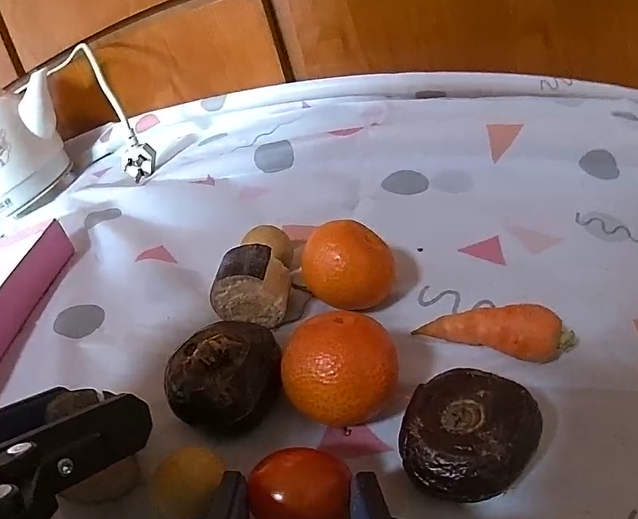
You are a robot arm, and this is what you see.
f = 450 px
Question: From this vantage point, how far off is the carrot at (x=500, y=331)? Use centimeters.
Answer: 15.0 cm

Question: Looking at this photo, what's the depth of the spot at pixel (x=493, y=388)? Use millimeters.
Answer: 119 mm

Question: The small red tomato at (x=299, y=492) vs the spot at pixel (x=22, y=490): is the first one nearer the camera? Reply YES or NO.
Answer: NO

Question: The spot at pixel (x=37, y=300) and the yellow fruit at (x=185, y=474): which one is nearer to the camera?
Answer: the yellow fruit at (x=185, y=474)

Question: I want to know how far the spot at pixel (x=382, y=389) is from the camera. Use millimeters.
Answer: 128 mm

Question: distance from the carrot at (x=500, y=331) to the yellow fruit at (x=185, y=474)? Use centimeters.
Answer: 11.7 cm

